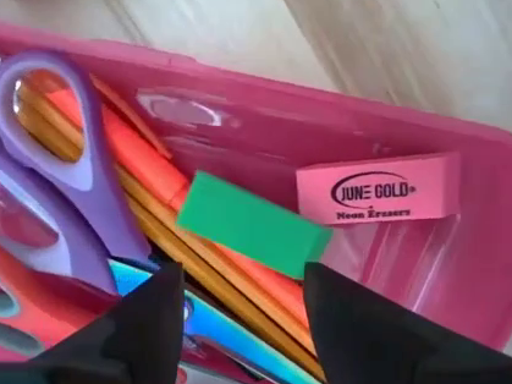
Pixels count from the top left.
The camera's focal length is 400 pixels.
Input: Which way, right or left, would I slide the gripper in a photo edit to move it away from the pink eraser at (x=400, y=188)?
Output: Left.
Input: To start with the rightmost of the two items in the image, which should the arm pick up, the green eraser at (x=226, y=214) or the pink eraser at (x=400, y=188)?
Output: The pink eraser.
